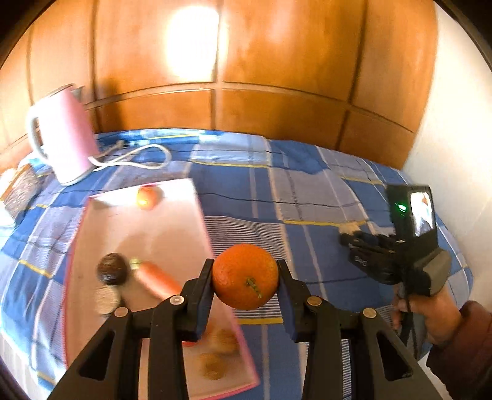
If the column index for the dark round fruit at 111,267 were accidentally copied from the small orange at 245,272, would it be too large or too small, with columns numbered left to right?
Too large
Which fits the blank to make this false, closer to or farther from: 'the small orange at 245,272 is ___ the camera than the dark round fruit at 111,267'?
Farther from
Adding atmospheric haze in post, where far objects fade toward gray, which of the small orange at 245,272 or the dark round fruit at 111,267 would fade more toward gray?
The dark round fruit
